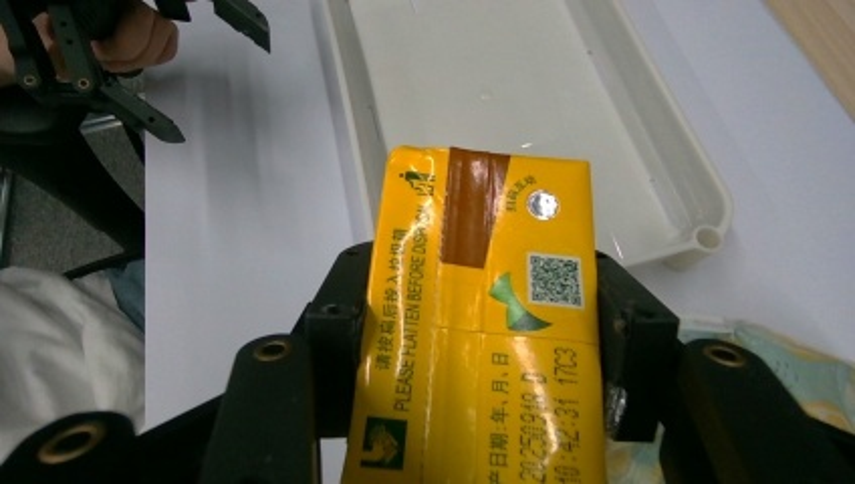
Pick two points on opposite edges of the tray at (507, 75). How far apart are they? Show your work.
Actual span: about 24.1 cm
Edge pixels: (337, 134), (692, 134)
Span in the image = 692 - 337 = 355 px
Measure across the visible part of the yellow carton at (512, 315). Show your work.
Actual span: about 4.1 cm
Edge pixels: (368, 315), (595, 315)
Span in the image = 595 - 368 = 227 px
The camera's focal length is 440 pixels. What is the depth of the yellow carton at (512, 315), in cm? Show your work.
Depth = focal length * actual span / span in the image = 440 * 4.1 / 227 = 7.9 cm
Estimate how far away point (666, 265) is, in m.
0.274
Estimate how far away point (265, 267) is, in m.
0.302
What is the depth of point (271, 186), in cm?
32.5
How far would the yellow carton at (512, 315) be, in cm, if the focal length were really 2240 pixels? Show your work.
Depth = focal length * actual span / span in the image = 2240 * 4.1 / 227 = 40.5 cm
